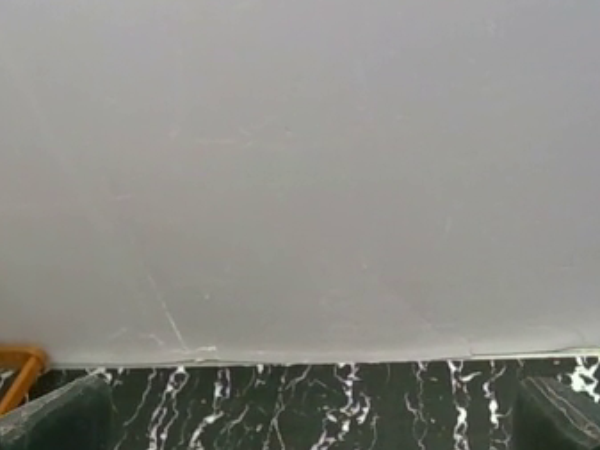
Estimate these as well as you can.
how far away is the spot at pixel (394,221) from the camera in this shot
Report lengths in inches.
27.2 inches.

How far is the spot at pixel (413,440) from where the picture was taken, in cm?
69.8 centimeters.

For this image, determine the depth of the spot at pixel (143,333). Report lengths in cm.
88.0 centimeters.

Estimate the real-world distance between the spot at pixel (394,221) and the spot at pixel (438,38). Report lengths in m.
0.189 meters.

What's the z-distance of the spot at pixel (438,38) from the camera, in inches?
22.5 inches.

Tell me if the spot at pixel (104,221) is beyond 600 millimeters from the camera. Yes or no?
Yes.

